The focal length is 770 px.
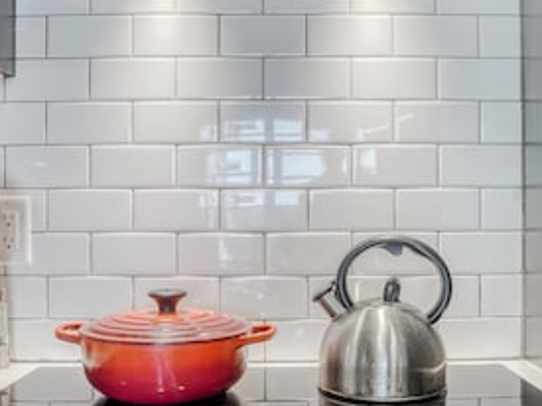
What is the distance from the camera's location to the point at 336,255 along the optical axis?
1.48 meters

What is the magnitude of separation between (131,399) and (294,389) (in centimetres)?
29

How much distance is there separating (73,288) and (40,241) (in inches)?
4.4

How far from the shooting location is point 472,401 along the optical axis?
120cm

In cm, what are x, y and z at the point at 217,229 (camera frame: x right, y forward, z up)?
(-10, 148, -5)

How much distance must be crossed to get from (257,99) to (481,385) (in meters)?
0.66

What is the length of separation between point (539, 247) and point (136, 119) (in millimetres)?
793

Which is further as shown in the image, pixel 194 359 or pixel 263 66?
pixel 263 66

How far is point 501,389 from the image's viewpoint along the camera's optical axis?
1.27m

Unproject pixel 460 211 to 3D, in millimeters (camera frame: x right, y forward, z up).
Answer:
(369, 1485, -17)

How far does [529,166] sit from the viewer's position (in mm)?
1452

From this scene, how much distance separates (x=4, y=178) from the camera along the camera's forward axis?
1.49 metres

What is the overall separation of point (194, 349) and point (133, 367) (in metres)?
0.09

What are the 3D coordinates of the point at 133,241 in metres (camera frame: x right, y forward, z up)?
(-0.26, 1.49, -0.07)

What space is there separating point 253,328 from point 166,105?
0.49 metres

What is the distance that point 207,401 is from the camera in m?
1.22

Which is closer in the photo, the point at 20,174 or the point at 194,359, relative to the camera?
the point at 194,359

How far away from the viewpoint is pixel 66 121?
1.49 meters

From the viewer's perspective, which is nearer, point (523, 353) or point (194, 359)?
point (194, 359)

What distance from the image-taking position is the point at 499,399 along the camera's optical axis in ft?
3.98

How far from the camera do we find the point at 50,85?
58.6 inches
